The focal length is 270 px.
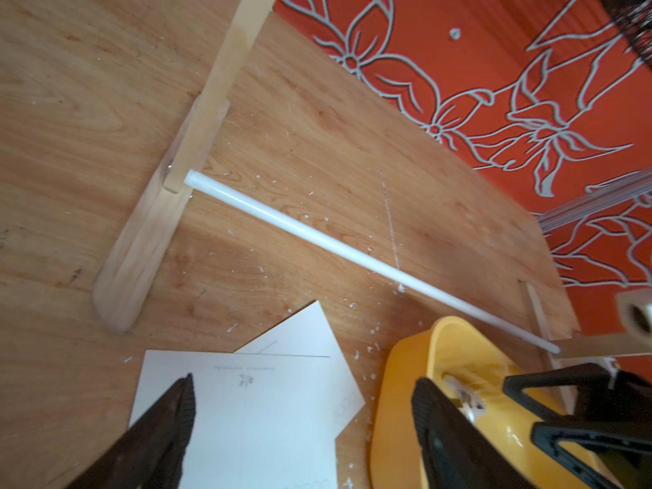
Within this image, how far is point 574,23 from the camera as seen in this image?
1.496 ft

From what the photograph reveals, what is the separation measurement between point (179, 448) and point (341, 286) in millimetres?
211

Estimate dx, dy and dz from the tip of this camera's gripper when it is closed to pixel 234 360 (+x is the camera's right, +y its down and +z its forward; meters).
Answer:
(-0.060, 0.030, 0.099)

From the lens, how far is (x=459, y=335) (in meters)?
0.273

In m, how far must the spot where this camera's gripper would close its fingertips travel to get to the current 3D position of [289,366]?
0.132

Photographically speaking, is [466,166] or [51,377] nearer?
[51,377]

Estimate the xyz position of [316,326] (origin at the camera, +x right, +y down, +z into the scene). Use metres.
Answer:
(-0.009, 0.068, 0.248)

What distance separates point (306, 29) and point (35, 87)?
1.308 feet

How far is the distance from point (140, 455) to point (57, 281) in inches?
5.86

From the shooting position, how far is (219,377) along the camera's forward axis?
0.609 feet

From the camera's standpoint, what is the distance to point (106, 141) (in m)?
0.199

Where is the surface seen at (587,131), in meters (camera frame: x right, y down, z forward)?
(0.536, -0.219, 0.603)

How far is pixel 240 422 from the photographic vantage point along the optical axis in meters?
0.184

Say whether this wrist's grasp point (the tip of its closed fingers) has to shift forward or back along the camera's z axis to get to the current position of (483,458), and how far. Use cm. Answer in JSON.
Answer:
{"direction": "back", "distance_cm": 2.9}

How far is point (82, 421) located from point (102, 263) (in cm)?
8.5

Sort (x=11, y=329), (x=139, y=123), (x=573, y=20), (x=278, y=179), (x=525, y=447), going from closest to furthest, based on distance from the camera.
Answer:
(x=11, y=329)
(x=139, y=123)
(x=278, y=179)
(x=525, y=447)
(x=573, y=20)

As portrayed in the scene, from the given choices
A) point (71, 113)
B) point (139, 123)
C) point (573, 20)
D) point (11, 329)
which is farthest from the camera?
point (573, 20)

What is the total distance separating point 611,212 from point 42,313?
3.397 feet

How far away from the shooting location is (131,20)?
25.6 centimetres

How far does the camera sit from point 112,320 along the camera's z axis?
15.2 cm

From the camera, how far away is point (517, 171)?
691mm

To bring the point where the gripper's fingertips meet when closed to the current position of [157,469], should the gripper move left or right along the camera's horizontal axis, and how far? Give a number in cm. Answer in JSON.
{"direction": "left", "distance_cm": 4.0}

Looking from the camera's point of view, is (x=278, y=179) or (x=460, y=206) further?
(x=460, y=206)

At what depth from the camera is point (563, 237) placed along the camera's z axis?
78.0 centimetres

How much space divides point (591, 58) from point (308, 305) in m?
0.633

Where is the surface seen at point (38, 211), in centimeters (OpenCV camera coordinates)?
(-18.2, -1.9, 15.9)
